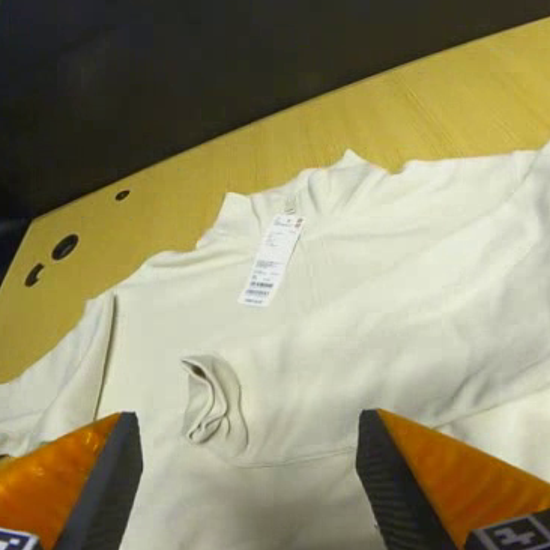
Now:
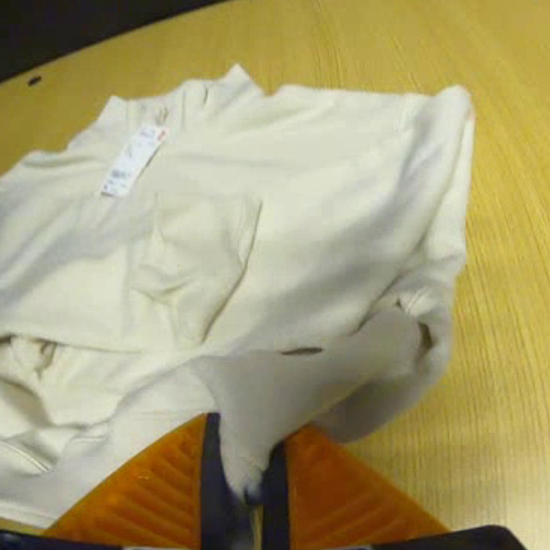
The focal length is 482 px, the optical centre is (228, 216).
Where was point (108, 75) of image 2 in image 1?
[212, 179]
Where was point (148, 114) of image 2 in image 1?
[275, 206]
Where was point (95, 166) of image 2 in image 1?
[236, 259]
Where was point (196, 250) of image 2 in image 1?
[374, 318]
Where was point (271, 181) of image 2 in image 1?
[423, 245]
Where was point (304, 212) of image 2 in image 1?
[464, 279]
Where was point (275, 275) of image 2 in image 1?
[459, 336]
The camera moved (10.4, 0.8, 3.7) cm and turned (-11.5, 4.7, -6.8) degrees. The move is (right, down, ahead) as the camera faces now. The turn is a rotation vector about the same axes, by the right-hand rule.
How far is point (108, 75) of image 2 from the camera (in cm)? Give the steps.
Same point in image 1: (212, 179)
Lens distortion: too large to triangulate
Depth by eye ≈ 63.8 cm
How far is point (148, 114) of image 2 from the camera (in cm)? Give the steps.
Same point in image 1: (275, 206)
Lens distortion: too large to triangulate
Depth by eye ≈ 49.8 cm
